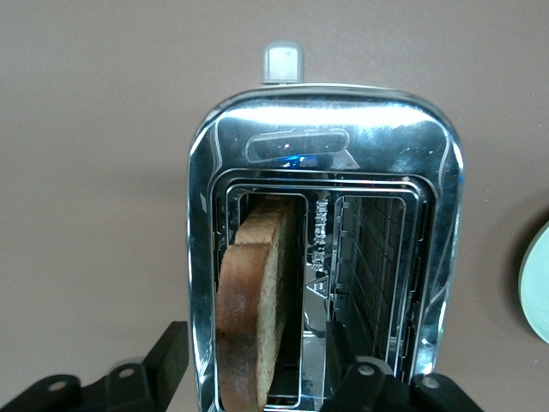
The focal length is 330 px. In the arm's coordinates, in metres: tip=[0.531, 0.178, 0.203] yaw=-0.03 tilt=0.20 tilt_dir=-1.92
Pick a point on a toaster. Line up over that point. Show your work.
Toaster: pixel (366, 159)
Going straight down, the gripper lands at: (256, 335)
Error right in the picture ≈ 0.055 m
Error up in the picture ≈ 0.083 m
Picture right, in the arm's axes = (cos(yaw), sin(yaw)) = (cos(-0.03), sin(-0.03)) = (1.000, -0.030)
Picture up, in the arm's axes = (-sin(yaw), cos(yaw)) = (0.030, 1.000)
Move = error right × picture right + error up × picture up = 0.055 × (1.000, -0.030) + 0.083 × (0.030, 1.000) = (0.057, 0.081) m
Goal = tip + move = (0.531, 0.178) + (0.057, 0.081) = (0.588, 0.259) m
Distance to move = √(0.057² + 0.081²) = 0.099 m
Lined up before the move (within 0.02 m)? 0.099 ≥ 0.02, so no
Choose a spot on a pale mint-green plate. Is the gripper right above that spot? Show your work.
Pale mint-green plate: pixel (534, 270)
Going straight down, the gripper lands at: (256, 335)
Error right in the picture ≈ 0.278 m
Error up in the picture ≈ -0.063 m (measured parallel to the ground, though from here the point appears above the landing spot)
Picture right, in the arm's axes = (cos(yaw), sin(yaw)) = (cos(-0.03), sin(-0.03)) = (1.000, -0.030)
Picture up, in the arm's axes = (-sin(yaw), cos(yaw)) = (0.030, 1.000)
Move = error right × picture right + error up × picture up = 0.278 × (1.000, -0.030) + (-0.063) × (0.030, 1.000) = (0.276, -0.071) m
Goal = tip + move = (0.531, 0.178) + (0.276, -0.071) = (0.807, 0.107) m
Distance to move = √(0.276² + (-0.071)²) = 0.285 m
Lined up (within 0.02 m)? 0.285 ≥ 0.02, so no
